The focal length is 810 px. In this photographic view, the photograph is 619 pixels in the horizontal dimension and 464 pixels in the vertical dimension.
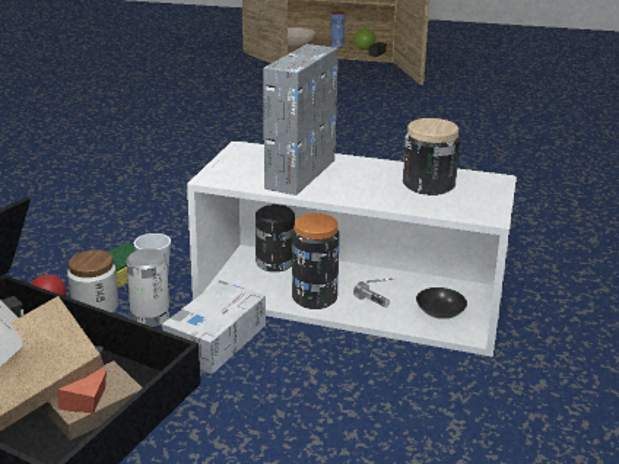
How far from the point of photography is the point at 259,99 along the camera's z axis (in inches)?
97.33

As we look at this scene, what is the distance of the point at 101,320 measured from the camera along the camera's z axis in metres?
1.300

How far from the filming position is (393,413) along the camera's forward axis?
47.52 inches

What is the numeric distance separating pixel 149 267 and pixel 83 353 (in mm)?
224

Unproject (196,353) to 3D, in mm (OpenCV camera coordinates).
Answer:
(-169, 181, 1225)

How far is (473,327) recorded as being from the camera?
138.3 cm

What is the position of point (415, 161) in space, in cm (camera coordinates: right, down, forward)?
(17.2, -11.5, 130.4)

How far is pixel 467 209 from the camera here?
128.1 centimetres

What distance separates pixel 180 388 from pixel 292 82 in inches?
19.21

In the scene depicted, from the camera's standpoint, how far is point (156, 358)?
4.174ft

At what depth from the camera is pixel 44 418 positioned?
46.53 inches

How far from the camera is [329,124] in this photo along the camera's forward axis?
54.51 inches

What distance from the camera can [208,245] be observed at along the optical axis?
1454mm

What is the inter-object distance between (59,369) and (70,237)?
589mm

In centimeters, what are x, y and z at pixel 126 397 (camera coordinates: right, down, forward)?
(-26.3, 23.6, 118.2)
